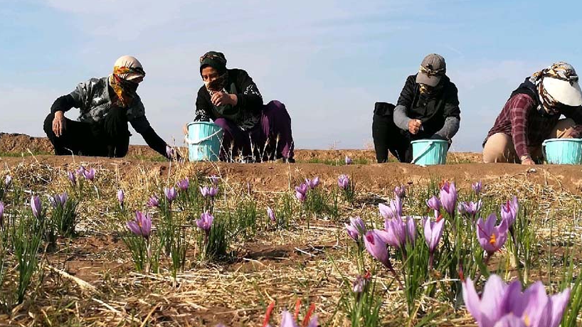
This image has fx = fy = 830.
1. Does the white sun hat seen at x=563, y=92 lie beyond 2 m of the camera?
Yes.
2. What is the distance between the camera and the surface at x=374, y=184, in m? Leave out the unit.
4.10
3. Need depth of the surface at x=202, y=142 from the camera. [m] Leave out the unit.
4.27
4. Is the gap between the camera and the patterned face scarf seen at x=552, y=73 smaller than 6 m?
Yes.
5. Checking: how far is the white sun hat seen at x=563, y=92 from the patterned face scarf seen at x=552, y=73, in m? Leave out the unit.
0.12
